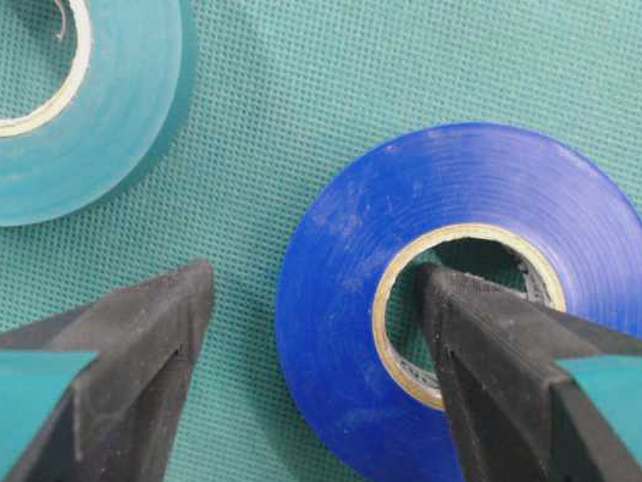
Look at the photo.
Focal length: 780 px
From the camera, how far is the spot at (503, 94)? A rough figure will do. 16 cm
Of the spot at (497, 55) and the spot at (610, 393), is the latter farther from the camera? no
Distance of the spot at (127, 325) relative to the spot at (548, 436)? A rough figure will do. 6 cm
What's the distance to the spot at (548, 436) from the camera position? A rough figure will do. 9 cm
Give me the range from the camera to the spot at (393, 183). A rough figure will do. 15 cm
